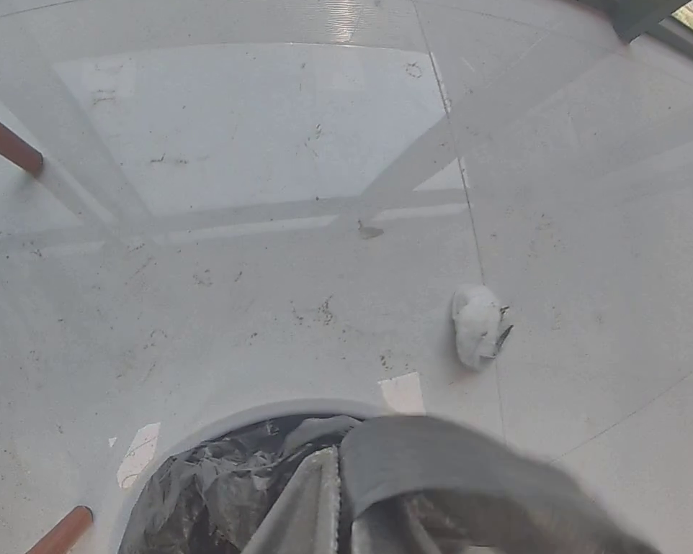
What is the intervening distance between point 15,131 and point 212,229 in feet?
0.932

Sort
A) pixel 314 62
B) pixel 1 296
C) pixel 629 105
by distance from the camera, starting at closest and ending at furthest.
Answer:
pixel 1 296
pixel 314 62
pixel 629 105

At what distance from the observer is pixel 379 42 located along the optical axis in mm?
479

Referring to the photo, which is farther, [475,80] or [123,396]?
[475,80]

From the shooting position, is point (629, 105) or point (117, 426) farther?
point (629, 105)

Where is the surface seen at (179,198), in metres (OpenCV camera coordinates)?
(-0.186, -0.088, 0.389)

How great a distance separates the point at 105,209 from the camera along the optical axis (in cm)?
36.4

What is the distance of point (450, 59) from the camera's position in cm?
51.1

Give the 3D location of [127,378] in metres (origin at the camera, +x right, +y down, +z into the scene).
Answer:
(-0.232, 0.110, 0.356)

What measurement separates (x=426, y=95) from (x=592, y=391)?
0.533 metres

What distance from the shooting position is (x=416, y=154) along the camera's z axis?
478 millimetres

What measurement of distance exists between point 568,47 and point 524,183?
36.3 centimetres

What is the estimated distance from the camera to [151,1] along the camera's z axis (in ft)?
1.283

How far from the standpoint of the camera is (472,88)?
0.517m

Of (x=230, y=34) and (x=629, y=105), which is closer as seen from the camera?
(x=230, y=34)

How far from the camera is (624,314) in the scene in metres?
0.575

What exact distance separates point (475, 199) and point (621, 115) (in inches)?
18.37

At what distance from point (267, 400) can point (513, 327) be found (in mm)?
343

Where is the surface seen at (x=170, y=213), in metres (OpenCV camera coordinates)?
(-0.194, -0.070, 0.385)

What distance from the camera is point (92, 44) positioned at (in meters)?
0.366

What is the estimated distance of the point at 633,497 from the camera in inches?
21.94

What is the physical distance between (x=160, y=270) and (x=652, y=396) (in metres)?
0.856

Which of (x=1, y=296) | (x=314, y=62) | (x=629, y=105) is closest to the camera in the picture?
(x=1, y=296)
